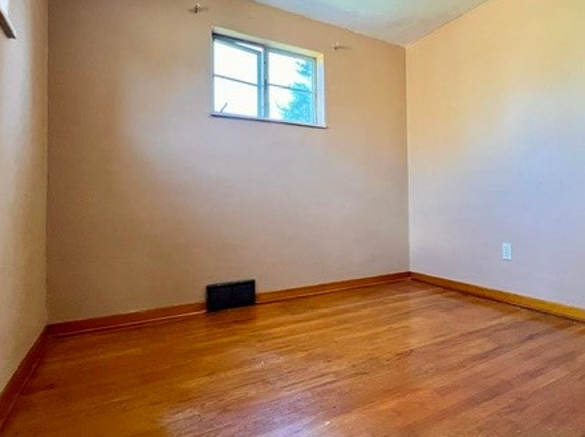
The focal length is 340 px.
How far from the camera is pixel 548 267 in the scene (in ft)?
6.95

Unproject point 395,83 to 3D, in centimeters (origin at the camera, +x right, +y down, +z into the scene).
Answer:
(105, -137, 318)

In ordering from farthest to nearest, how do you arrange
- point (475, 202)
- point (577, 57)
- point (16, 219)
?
point (475, 202) > point (577, 57) > point (16, 219)

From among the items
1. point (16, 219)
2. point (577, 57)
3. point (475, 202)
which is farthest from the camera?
point (475, 202)

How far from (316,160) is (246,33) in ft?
3.70

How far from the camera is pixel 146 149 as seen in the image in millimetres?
2328

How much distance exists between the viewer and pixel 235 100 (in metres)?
2.61

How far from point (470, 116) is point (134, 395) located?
2816 mm

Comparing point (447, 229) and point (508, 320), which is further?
point (447, 229)

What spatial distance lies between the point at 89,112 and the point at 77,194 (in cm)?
51

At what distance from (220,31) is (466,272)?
8.99 feet

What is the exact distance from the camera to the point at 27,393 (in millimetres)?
1530

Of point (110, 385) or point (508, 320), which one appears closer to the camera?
point (110, 385)

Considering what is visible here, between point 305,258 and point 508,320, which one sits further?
point 305,258

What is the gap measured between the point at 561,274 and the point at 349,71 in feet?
7.57

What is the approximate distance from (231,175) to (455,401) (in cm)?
196

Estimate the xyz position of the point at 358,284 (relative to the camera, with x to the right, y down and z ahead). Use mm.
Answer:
(619, 583, 3067)

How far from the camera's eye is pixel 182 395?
4.73ft

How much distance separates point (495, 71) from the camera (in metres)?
2.35

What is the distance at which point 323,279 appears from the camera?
9.60 ft

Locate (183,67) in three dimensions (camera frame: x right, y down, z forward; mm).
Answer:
(-745, -1070, 2375)

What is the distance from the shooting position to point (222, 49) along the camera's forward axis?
2554 millimetres

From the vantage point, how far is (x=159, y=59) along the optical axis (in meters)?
2.32
